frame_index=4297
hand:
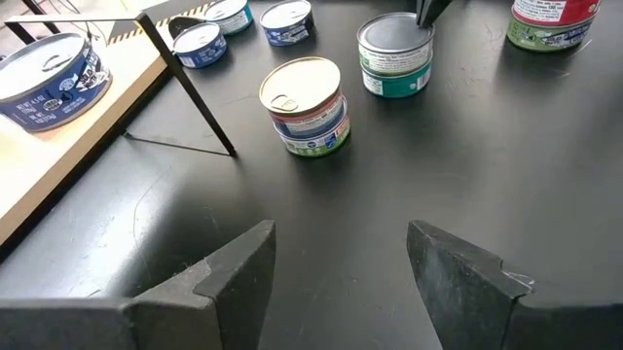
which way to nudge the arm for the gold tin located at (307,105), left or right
Left for the gold tin located at (307,105).
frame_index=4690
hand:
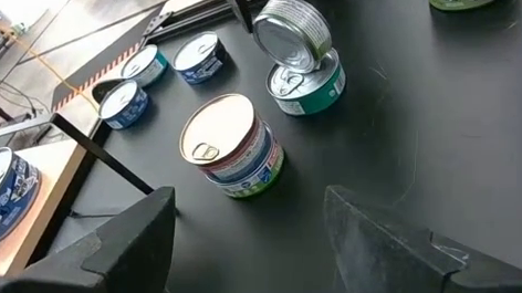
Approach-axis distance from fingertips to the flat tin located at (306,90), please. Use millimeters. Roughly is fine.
The flat tin located at (306,90) is 281mm ahead.
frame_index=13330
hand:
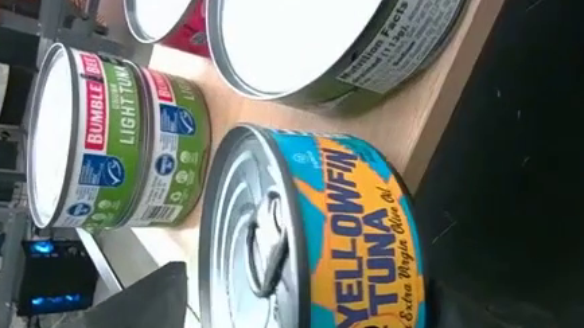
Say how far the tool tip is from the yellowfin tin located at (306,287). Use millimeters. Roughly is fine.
Distance is 27mm.
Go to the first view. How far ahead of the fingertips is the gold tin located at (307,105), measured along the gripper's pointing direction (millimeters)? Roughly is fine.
Approximately 215mm.
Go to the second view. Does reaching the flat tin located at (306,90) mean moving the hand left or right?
Confirmed: right.
